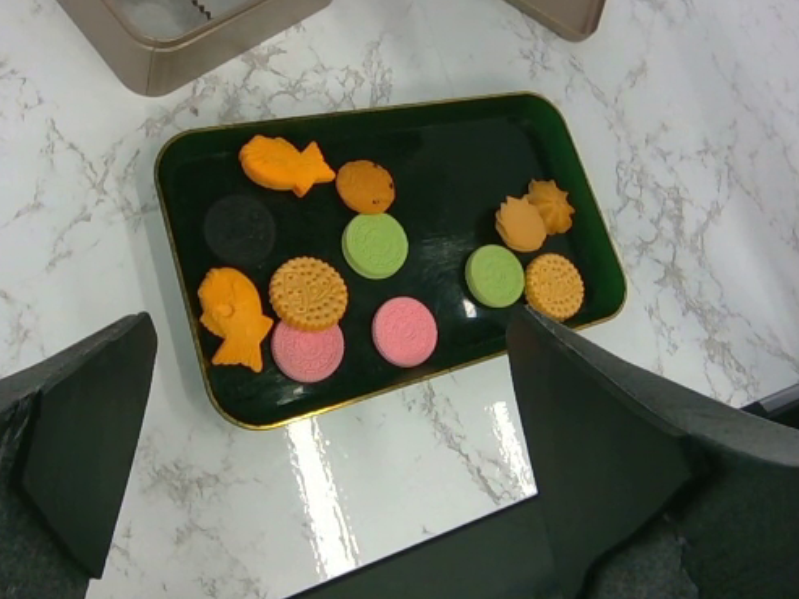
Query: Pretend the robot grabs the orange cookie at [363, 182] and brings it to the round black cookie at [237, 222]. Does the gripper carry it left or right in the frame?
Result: left
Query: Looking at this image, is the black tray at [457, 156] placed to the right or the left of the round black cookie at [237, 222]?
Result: right
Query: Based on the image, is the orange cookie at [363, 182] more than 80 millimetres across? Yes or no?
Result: no
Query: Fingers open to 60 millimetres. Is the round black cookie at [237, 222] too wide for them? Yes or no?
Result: no
